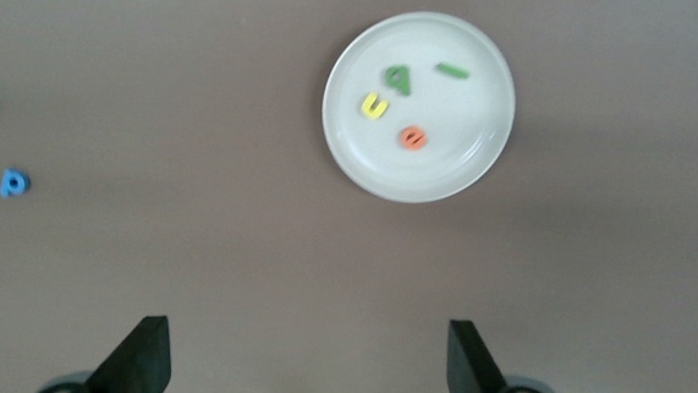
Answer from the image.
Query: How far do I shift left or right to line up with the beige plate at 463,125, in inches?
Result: right 5.7
